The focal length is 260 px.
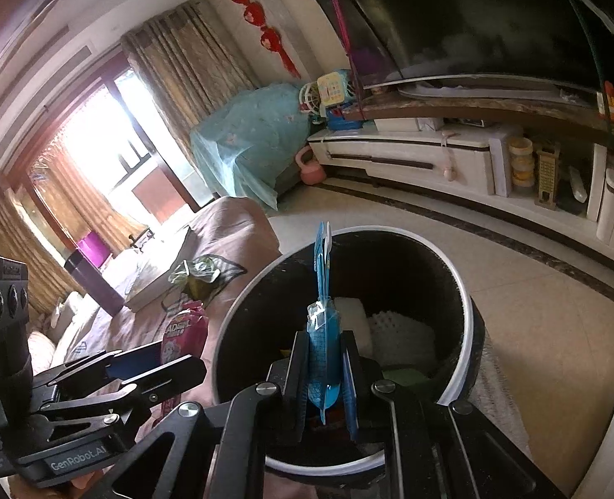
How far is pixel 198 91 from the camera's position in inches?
76.33

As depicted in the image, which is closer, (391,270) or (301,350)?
(301,350)

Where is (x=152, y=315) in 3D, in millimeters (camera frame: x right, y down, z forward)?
(-270, 107, 377)

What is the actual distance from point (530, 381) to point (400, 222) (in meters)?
0.789

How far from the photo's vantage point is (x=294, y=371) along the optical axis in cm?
8.6

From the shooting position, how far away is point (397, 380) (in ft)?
0.593

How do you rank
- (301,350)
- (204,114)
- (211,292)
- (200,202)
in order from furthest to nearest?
1. (200,202)
2. (204,114)
3. (211,292)
4. (301,350)

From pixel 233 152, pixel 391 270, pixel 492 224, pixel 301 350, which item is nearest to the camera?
pixel 301 350

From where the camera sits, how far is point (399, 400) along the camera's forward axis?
0.067 meters

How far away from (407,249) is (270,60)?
2228mm

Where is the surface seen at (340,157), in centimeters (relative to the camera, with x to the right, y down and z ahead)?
(18.5, -52.4, 137.5)

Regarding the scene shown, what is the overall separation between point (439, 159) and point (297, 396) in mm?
973

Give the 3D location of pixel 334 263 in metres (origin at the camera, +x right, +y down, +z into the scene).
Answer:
(0.027, 0.014, 0.250)

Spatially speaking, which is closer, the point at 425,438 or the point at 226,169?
the point at 425,438

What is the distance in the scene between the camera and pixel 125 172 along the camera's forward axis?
2998 millimetres

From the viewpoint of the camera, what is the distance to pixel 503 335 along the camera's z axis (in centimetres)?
48.6

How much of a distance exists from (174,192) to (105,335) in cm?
338.4

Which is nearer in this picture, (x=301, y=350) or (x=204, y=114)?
(x=301, y=350)

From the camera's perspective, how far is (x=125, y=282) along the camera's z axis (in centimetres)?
64.4

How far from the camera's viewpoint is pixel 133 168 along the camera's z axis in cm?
303.9

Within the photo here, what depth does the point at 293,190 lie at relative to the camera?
5.909ft

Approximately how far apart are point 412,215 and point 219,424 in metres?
1.082

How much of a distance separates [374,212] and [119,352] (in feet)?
3.780
